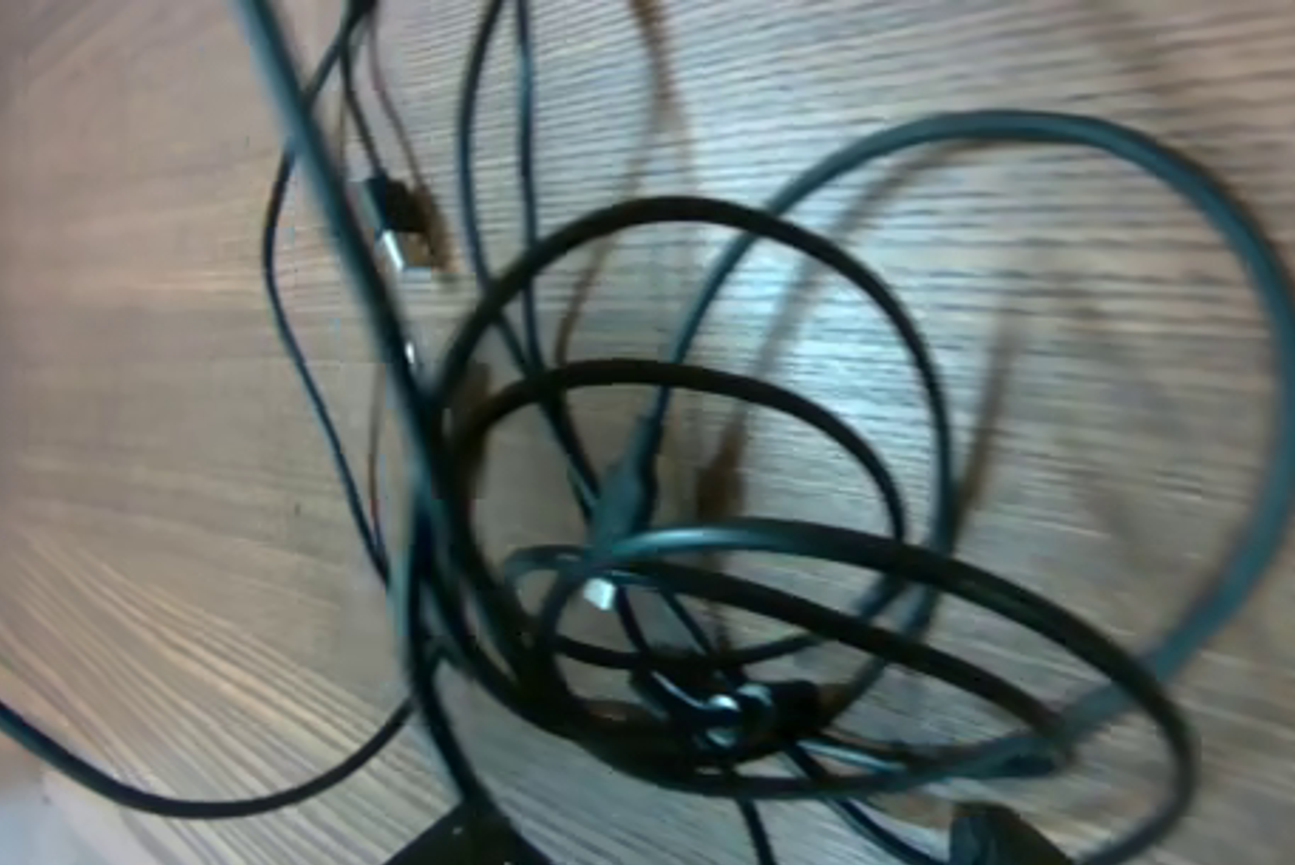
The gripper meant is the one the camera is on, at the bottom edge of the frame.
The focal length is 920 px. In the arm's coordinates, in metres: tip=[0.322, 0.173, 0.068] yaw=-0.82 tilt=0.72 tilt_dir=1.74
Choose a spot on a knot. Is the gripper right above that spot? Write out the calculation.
Knot: pixel (690, 696)
Where the gripper would land: (1013, 691)
Gap right in the picture ≈ -0.069 m
Gap up in the picture ≈ -0.011 m
Picture right, in the arm's axes = (cos(yaw), sin(yaw)) = (cos(-0.82), sin(-0.82)) = (0.682, -0.731)
Picture up, in the arm's axes = (-sin(yaw), cos(yaw)) = (0.731, 0.682)
Move = gap right · picture right + gap up · picture up = -0.069 · (0.682, -0.731) + (-0.011) · (0.731, 0.682) = (-0.055, 0.043) m
New position = tip + move = (0.322, 0.173) + (-0.055, 0.043) = (0.267, 0.216) m
Distance to move = √((-0.055)² + 0.043²) = 0.070 m
Lined up (within 0.02 m)? 0.070 ≥ 0.02, so no
